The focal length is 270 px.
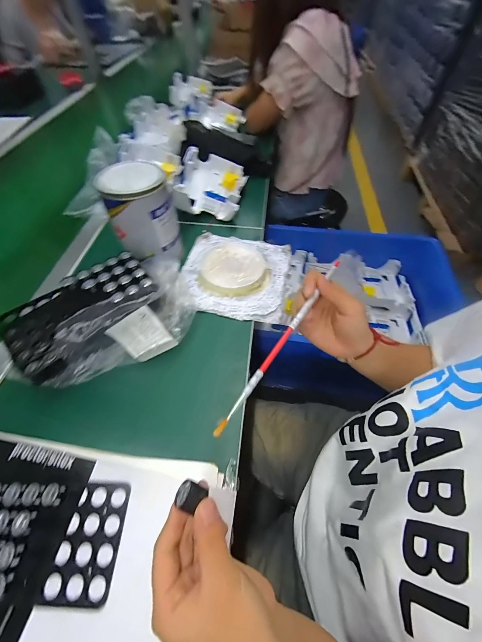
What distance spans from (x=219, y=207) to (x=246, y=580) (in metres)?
0.599

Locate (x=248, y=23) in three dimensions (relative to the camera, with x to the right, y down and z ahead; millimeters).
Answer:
(29, -1084, 975)

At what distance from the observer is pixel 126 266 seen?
395 millimetres

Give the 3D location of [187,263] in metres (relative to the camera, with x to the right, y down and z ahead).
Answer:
(-0.102, -0.111, 0.515)

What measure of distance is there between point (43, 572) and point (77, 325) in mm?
249

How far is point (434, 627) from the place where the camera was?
0.168 meters

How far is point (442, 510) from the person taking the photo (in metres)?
0.201

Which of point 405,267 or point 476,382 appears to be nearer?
point 476,382

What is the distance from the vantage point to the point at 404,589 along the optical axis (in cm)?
19.2

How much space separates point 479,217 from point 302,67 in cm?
112.0

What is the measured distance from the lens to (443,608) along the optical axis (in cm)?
17.0

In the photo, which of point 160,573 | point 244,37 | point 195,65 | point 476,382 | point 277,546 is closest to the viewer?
point 160,573

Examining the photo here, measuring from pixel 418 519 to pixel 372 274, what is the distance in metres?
0.762

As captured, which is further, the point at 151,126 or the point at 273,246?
the point at 151,126

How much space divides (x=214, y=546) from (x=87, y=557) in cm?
18.1

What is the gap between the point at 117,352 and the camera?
0.375 metres

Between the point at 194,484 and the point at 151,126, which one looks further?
the point at 151,126

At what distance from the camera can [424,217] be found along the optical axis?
1620 millimetres

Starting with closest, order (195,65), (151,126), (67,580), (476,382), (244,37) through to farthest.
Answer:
(476,382)
(67,580)
(151,126)
(244,37)
(195,65)

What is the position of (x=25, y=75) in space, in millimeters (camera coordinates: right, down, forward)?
(-860, -979, 1069)

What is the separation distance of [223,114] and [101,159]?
45.8 cm

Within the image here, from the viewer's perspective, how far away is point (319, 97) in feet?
2.331

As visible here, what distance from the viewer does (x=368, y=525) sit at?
24.9 centimetres
